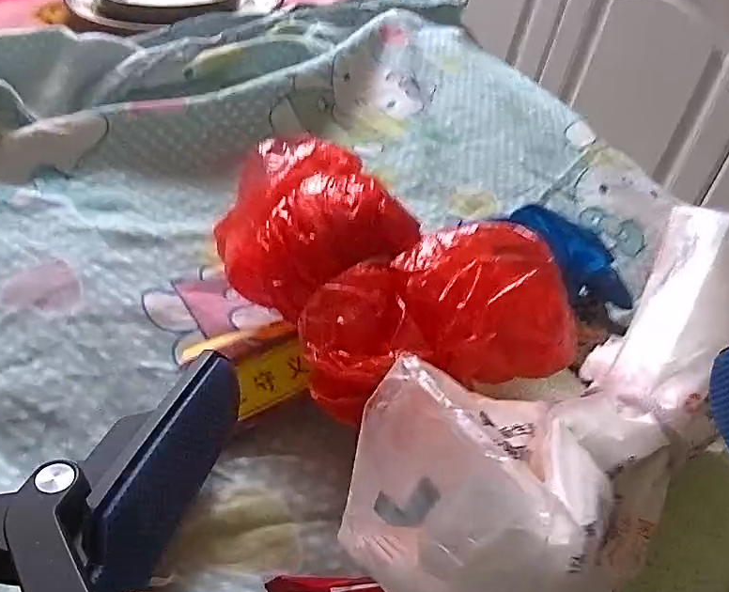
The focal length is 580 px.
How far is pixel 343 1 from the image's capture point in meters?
0.451

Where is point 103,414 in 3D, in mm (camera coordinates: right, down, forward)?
(-89, 43, 181)

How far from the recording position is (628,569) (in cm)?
11.9

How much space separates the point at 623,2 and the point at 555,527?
36.15 inches

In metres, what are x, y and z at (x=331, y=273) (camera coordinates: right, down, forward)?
(-0.010, -0.006, 0.168)

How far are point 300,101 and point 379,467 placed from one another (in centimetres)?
25.9

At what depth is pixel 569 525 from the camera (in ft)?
0.284

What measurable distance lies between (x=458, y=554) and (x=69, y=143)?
0.266m

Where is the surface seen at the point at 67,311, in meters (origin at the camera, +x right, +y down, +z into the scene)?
(-0.115, 0.010, 0.202)

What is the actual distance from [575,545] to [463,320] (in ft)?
0.228

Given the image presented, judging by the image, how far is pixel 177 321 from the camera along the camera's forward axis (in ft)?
0.712

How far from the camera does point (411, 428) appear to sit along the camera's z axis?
0.103 m

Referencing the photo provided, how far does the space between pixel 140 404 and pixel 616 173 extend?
309 mm

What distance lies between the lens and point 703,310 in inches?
5.63

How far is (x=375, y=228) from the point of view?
16.8 centimetres

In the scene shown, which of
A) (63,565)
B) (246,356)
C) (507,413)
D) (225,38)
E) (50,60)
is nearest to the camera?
(63,565)

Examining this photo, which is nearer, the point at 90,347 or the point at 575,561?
the point at 575,561

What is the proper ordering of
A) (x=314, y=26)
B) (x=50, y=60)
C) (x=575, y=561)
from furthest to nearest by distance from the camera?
(x=314, y=26) > (x=50, y=60) > (x=575, y=561)

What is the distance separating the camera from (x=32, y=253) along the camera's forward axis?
0.707ft

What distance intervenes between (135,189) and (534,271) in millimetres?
198

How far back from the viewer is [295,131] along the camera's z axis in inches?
12.46

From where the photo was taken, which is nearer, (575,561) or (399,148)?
(575,561)

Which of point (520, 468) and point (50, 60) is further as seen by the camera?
point (50, 60)
